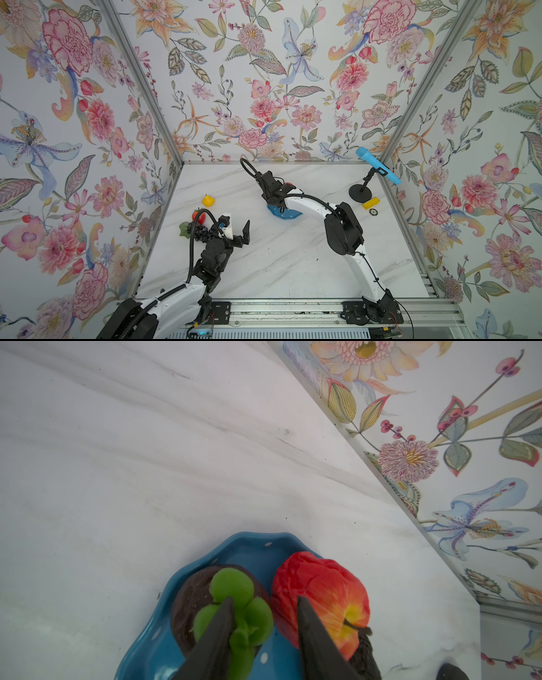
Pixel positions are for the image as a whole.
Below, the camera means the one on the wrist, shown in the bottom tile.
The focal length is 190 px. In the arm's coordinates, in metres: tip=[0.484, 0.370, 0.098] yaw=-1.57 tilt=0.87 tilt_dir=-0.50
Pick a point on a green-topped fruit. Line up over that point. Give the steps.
Green-topped fruit: at (235, 584)
Spot straight below the gripper: (262, 610)
Gap right in the picture ≈ -0.015 m
Gap up in the picture ≈ 0.012 m
Picture right, in the arm's axes = (cos(yaw), sin(yaw)) = (cos(-1.57), sin(-1.57)) = (0.001, -1.000)
Picture up, in the arm's axes = (-sin(yaw), cos(yaw)) = (1.000, 0.001)
Move = gap right × picture right + gap up × picture up = -0.015 × (0.001, -1.000) + 0.012 × (1.000, 0.001) = (0.012, 0.015) m
New position = tip + move = (0.484, 0.370) + (0.012, 0.015) = (0.496, 0.385) m
Distance to move = √(0.012² + 0.015²) = 0.019 m
Already lined up (within 0.02 m)? 0.019 < 0.02, so yes
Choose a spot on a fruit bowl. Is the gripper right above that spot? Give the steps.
Fruit bowl: at (249, 543)
Spot straight below the gripper: (262, 610)
Gap right in the picture ≈ 0.015 m, after correcting for the viewing angle (in raw pixels, the point is left of the landing spot)
Gap up in the picture ≈ 0.036 m
Picture right, in the arm's axes = (cos(yaw), sin(yaw)) = (cos(-1.57), sin(-1.57)) = (0.001, -1.000)
Picture up, in the arm's axes = (-sin(yaw), cos(yaw)) = (1.000, 0.001)
Move = gap right × picture right + gap up × picture up = 0.015 × (0.001, -1.000) + 0.036 × (1.000, 0.001) = (0.036, -0.015) m
New position = tip + move = (0.484, 0.370) + (0.036, -0.015) = (0.520, 0.355) m
Distance to move = √(0.036² + (-0.015)²) = 0.039 m
Lined up (within 0.02 m)? 0.039 ≥ 0.02, so no
